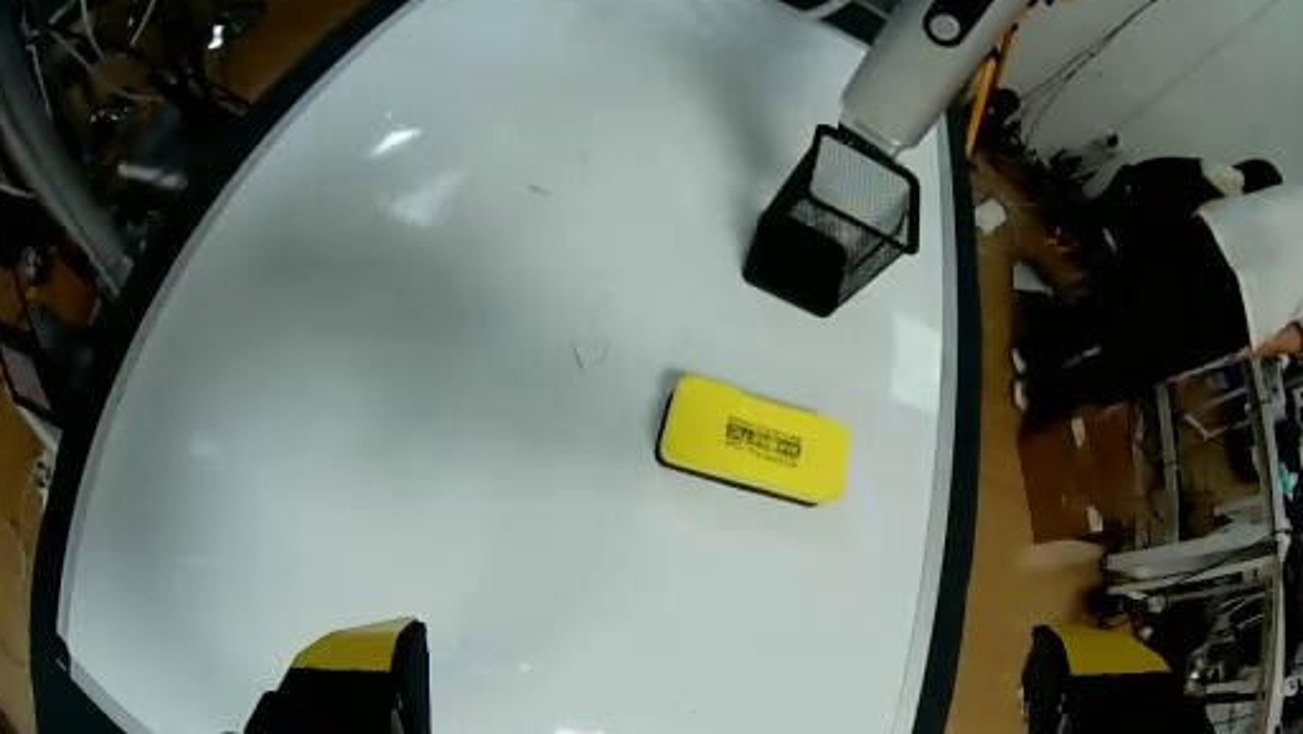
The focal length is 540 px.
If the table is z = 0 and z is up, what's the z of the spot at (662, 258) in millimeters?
0 mm
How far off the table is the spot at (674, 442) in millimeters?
22 mm
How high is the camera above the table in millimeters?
290 mm
